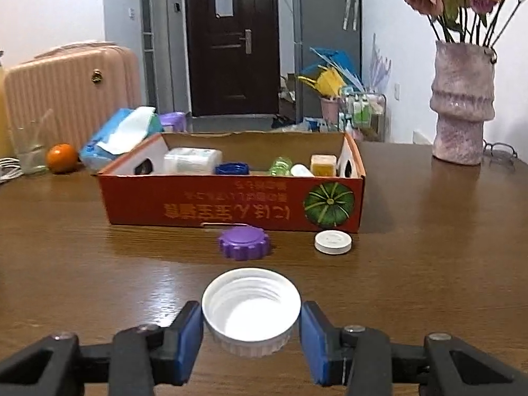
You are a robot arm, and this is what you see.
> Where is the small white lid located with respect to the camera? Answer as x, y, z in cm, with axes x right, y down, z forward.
9.0, 2.5, 42.6
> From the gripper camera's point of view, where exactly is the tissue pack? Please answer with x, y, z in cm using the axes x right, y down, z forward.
-23.7, -14.3, 66.5
